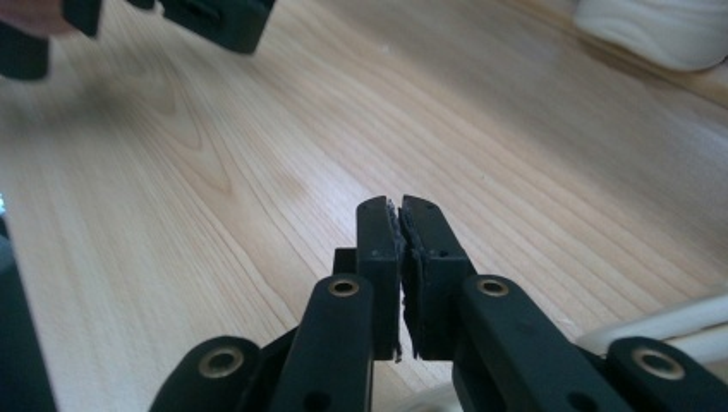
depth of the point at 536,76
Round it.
23 cm
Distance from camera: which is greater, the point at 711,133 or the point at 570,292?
the point at 711,133
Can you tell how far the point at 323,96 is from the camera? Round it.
23 cm
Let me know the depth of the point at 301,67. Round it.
25 cm
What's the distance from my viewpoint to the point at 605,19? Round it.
21 cm
